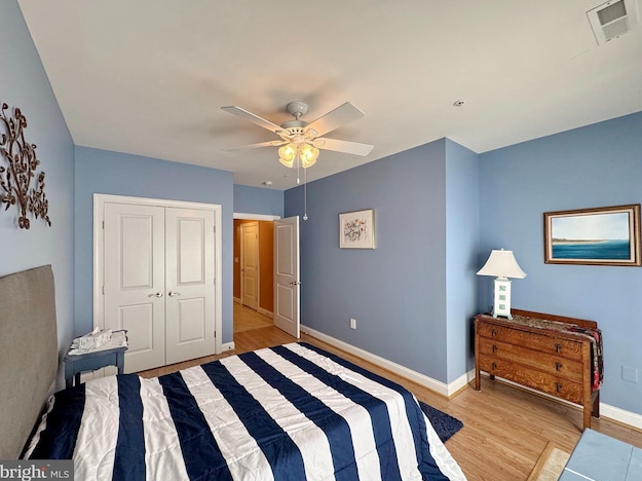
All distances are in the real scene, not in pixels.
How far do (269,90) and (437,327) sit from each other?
2.57 m

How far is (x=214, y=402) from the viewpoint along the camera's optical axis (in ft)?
5.20

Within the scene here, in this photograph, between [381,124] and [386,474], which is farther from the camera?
[381,124]

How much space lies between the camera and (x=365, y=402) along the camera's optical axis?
155 cm

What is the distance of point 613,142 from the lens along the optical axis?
2.34 meters

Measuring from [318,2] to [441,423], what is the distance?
2.93 metres

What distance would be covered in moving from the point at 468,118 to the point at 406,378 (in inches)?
104

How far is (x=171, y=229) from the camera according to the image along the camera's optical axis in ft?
11.3

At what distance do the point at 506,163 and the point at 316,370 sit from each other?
2.83m

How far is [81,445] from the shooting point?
1126 millimetres

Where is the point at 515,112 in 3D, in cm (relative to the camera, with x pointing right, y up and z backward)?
(155, 102, -223)

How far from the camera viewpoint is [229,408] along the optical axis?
1522mm

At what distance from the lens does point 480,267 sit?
10.4ft

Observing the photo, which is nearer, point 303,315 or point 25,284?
point 25,284

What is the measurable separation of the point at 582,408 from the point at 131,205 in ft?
15.9

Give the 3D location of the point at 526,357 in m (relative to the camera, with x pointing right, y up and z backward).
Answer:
(1.84, -1.04, -2.50)

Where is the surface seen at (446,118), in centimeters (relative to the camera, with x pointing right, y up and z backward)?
(104, 101, -232)

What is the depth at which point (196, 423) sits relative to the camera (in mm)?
1378

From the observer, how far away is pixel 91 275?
300 cm

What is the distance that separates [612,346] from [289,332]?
12.5 feet

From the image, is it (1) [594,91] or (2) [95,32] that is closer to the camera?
(2) [95,32]

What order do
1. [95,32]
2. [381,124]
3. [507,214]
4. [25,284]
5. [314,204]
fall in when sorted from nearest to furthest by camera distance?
[25,284]
[95,32]
[381,124]
[507,214]
[314,204]

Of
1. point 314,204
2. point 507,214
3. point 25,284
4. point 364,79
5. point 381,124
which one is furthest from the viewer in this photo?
point 314,204
